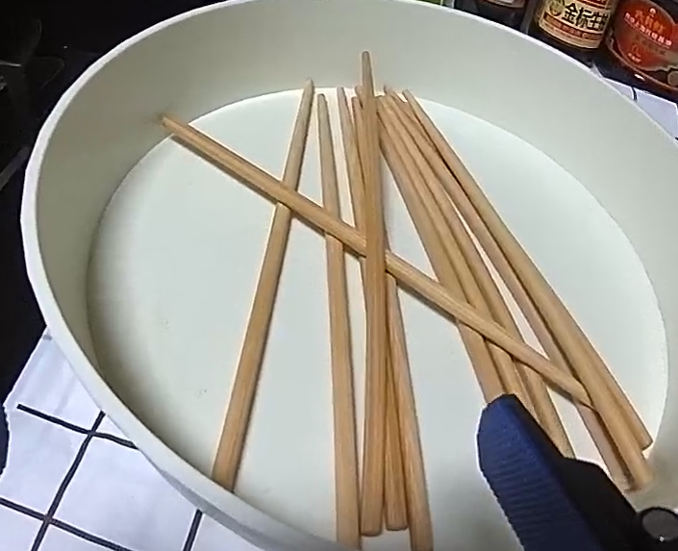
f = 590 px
Operator: So how far away from us is the point at column 345, row 333 in this picture?
1: 0.12 metres
2: 0.22 metres
Robot: 2
Operator: Depth estimate for the point at column 190, row 130, please.
1: 0.08 metres
2: 0.27 metres
3: 0.14 metres
4: 0.49 metres
Robot: 2
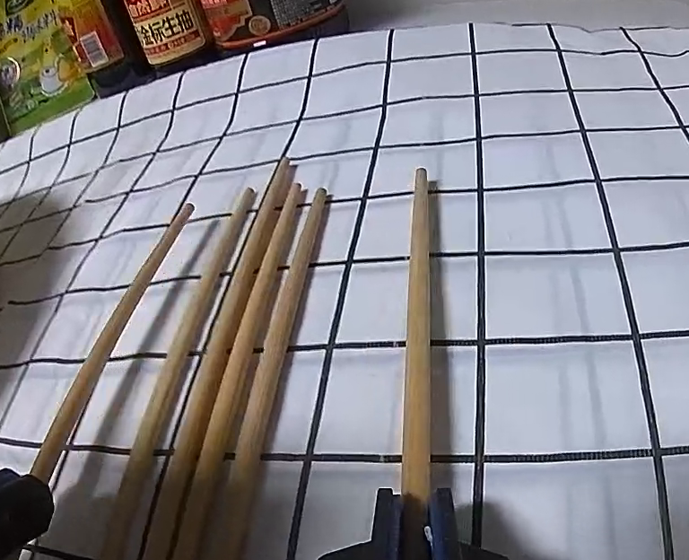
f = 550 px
Operator: So how far away from us is the point at column 265, row 56 in this picture?
1: 1.02 metres
2: 0.33 metres
3: 0.48 metres
4: 0.70 metres
Robot: 2
Operator: Depth estimate for the point at column 542, row 258, please.
1: 0.11 metres
2: 0.04 metres
3: 0.18 metres
4: 0.07 metres
Robot: 3
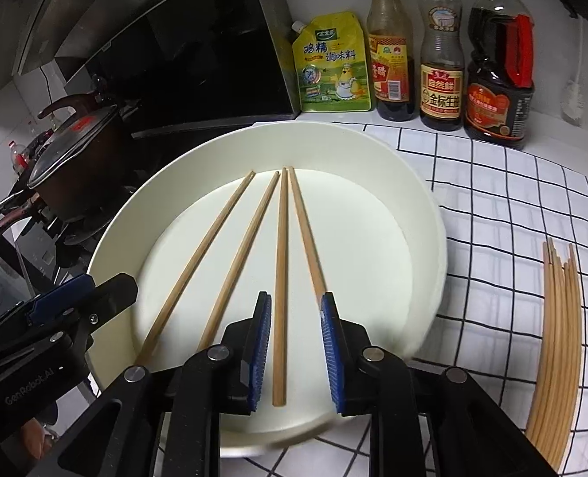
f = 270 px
Operator: So how far away from us is the point at column 410, row 355 in this picture?
1: 0.20 metres
2: 0.10 metres
Robot: 2
Operator: Depth estimate for the point at column 126, row 335, please.
1: 0.67 metres
2: 0.37 metres
3: 1.24 metres
4: 0.20 metres
Robot: 4
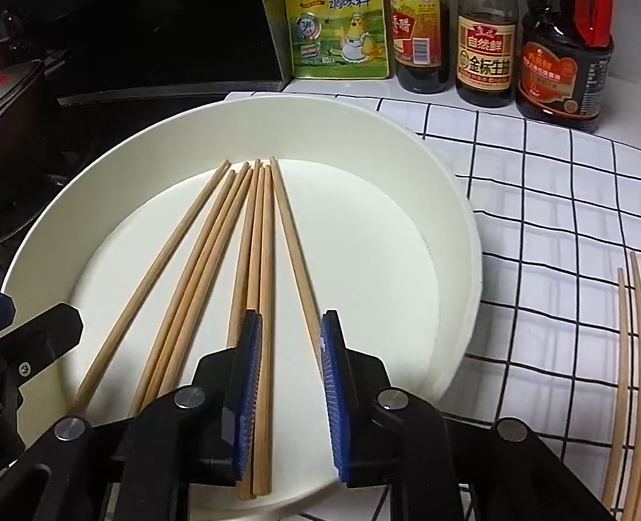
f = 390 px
Operator: So how far away from us is the point at column 81, row 75 in this picture?
1: 0.55 metres
2: 0.82 metres
Robot: 1
Operator: Depth estimate for the point at column 183, row 21, please.
1: 0.10 metres
2: 0.05 metres
3: 0.41 metres
4: 0.20 metres
Robot: 3
